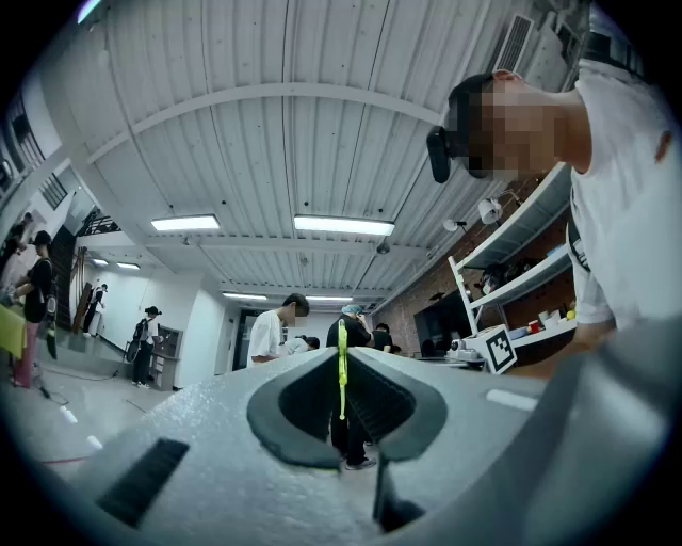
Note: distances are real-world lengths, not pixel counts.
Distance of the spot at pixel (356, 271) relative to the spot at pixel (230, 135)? about 3.22 meters
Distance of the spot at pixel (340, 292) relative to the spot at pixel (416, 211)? about 2.95 meters
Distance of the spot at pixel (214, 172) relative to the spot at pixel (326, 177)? about 1.36 meters
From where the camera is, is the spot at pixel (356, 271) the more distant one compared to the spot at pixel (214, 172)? yes
